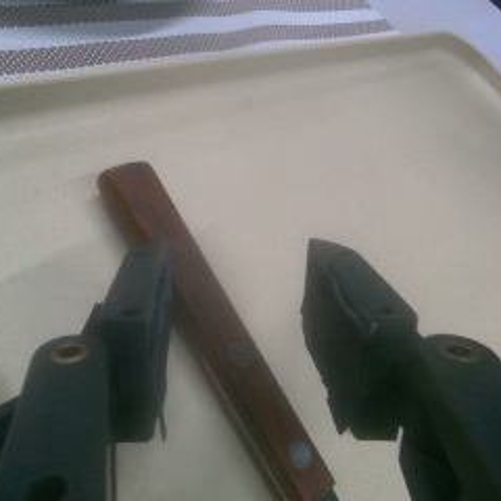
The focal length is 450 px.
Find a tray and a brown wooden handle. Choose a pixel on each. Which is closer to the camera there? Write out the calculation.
Tray: pixel (370, 145), depth ≈ 21.4 cm
Brown wooden handle: pixel (259, 412), depth ≈ 10.9 cm
Depths: 10.9 < 21.4
Closer to the camera: brown wooden handle
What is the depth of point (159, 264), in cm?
9.0
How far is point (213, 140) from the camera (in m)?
0.17
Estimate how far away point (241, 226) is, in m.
0.15
